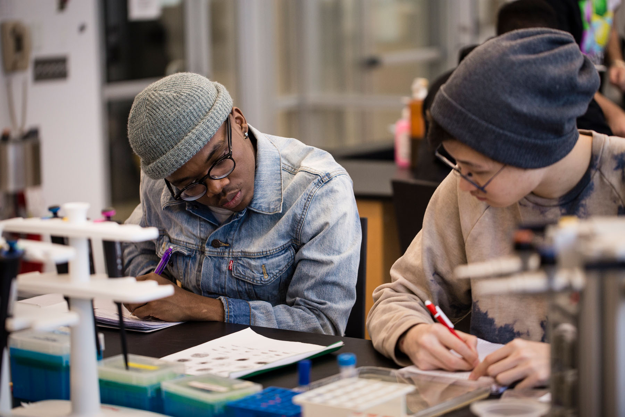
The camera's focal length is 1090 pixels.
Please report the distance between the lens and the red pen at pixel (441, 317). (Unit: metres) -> 1.51 metres
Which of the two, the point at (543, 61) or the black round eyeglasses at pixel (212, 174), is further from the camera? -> The black round eyeglasses at pixel (212, 174)
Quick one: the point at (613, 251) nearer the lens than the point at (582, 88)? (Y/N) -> Y
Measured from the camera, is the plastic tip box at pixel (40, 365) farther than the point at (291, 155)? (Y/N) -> N
